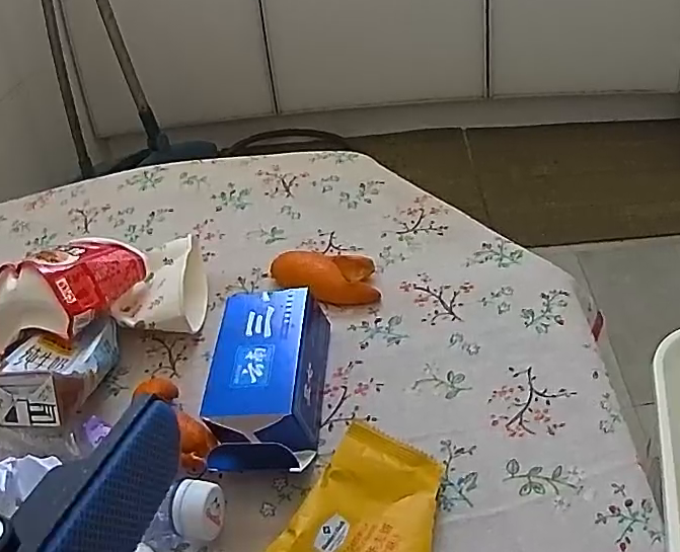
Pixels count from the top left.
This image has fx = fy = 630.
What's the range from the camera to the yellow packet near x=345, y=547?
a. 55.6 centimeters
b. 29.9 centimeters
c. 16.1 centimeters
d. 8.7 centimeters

b. 29.9 centimeters

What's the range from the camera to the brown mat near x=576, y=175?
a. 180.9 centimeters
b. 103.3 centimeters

b. 103.3 centimeters

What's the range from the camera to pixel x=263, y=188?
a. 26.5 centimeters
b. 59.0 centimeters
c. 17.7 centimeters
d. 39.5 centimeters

b. 59.0 centimeters

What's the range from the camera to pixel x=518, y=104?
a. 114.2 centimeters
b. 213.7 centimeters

a. 114.2 centimeters

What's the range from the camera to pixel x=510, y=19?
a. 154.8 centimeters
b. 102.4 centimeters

b. 102.4 centimeters

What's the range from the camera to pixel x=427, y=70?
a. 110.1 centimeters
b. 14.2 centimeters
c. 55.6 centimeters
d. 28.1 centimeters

a. 110.1 centimeters

